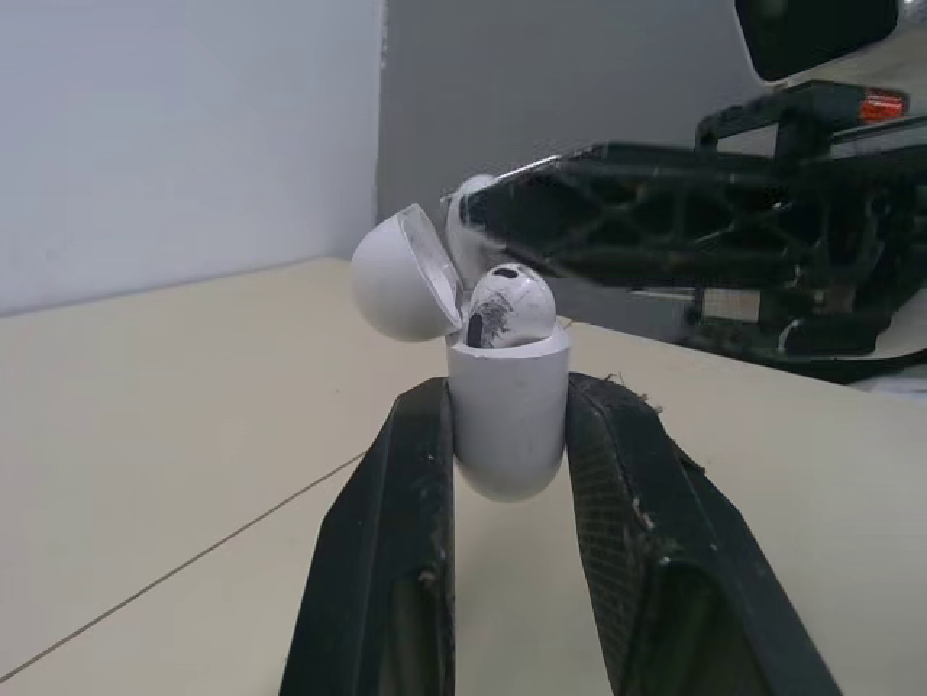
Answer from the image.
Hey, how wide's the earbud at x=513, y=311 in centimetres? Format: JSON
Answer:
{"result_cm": 1.3}
